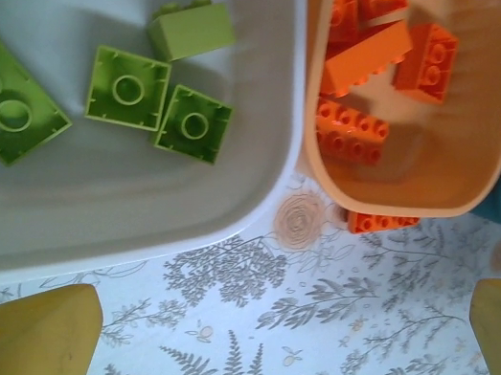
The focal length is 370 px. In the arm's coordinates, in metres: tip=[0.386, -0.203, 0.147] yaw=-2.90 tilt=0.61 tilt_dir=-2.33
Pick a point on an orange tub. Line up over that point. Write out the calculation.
Orange tub: at (399, 201)
Spot straight below the gripper: (197, 226)
Gap right in the picture ≈ 0.121 m
Gap up in the picture ≈ -0.007 m (measured in the arm's xy plane; from this camera angle, the point appears above the landing spot)
Picture right, in the arm's axes = (cos(yaw), sin(yaw)) = (cos(-2.90), sin(-2.90)) = (-0.971, -0.239)
Picture up, in the arm's axes = (-sin(yaw), cos(yaw)) = (0.239, -0.971)
Move = gap right × picture right + gap up × picture up = 0.121 × (-0.971, -0.239) + (-0.007) × (0.239, -0.971) = (-0.119, -0.022) m
New position = tip + move = (0.386, -0.203) + (-0.119, -0.022) = (0.267, -0.225) m
Distance to move = √((-0.119)² + (-0.022)²) = 0.121 m
Lined up to begin with (within 0.02 m)? 0.121 ≥ 0.02, so no
